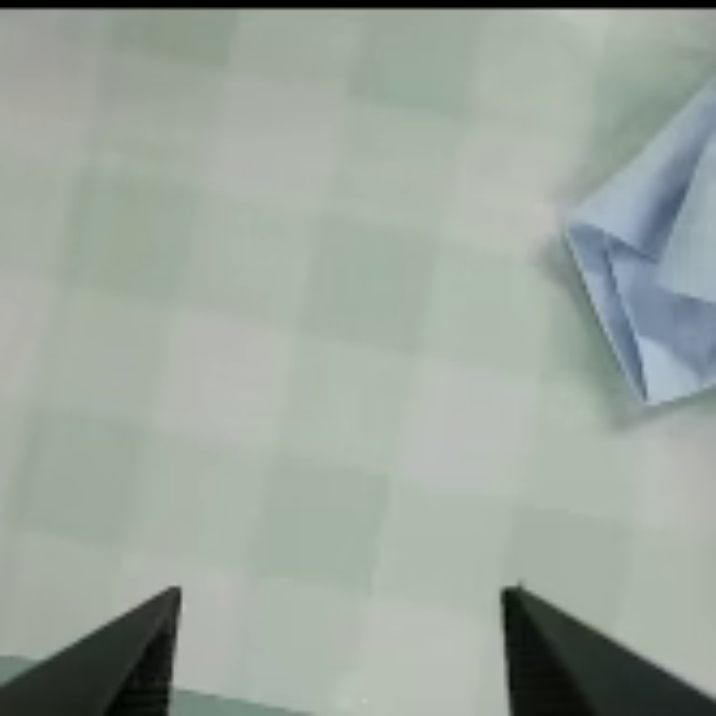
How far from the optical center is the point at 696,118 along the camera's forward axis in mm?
335

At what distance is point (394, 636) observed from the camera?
314 millimetres

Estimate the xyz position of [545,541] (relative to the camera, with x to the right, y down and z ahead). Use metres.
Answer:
(0.061, 0.060, 0.321)

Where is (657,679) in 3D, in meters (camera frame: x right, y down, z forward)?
(0.045, 0.048, 0.147)

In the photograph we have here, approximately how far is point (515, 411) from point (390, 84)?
11.6cm

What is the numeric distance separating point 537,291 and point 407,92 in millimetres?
79

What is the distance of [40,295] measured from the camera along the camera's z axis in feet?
1.05

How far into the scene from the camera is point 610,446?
326 millimetres

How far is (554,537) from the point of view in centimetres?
32.1

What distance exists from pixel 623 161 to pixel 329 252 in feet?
0.34

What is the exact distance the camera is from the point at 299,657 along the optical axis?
1.025 ft

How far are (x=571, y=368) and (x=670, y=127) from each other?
0.09 metres

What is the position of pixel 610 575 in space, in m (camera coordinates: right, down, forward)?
(0.082, 0.071, 0.320)

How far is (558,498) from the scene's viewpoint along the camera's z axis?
1.059ft

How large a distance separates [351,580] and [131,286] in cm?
11.9

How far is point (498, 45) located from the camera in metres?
0.34

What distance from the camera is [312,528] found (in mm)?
317

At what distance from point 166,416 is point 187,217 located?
66 mm
